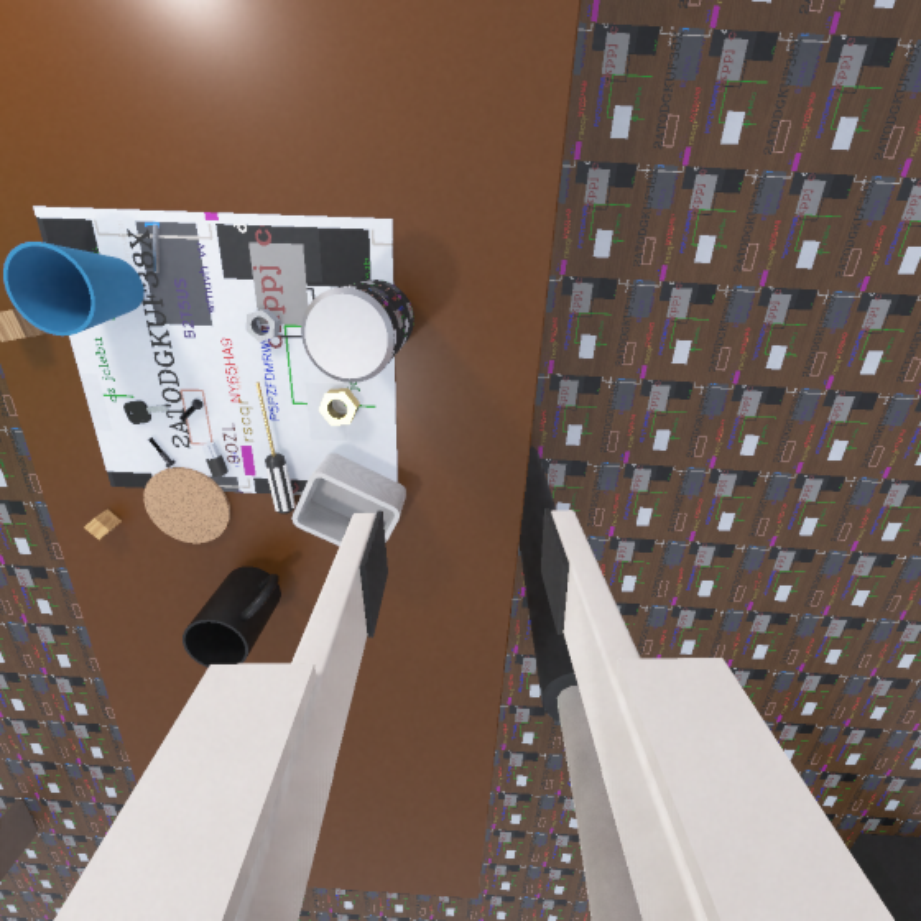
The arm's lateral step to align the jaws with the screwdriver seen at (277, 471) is 19cm to the left.
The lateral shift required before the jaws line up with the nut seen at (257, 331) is 19cm to the left.
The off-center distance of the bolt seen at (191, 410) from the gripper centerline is 27cm to the left.
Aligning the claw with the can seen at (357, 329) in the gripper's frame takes 7cm to the left and 3cm up.
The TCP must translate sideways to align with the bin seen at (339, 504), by 13cm to the left.
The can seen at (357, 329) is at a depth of 33cm.
